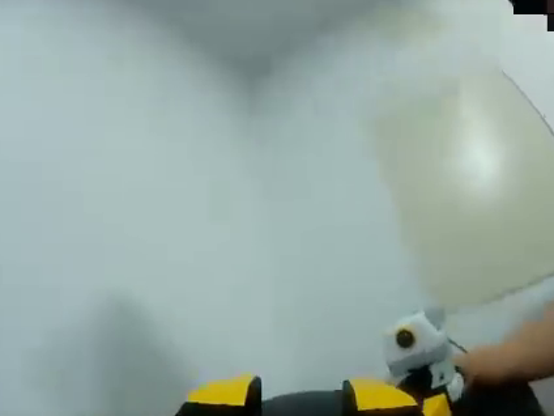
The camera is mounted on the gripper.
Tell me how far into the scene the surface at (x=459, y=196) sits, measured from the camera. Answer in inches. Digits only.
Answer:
26.0
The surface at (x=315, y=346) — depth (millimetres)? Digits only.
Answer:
792
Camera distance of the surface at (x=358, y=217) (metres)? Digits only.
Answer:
0.843
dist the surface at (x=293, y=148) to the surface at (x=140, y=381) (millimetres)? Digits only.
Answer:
962
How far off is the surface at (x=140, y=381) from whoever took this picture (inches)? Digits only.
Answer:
18.9
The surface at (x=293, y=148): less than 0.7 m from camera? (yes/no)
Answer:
no
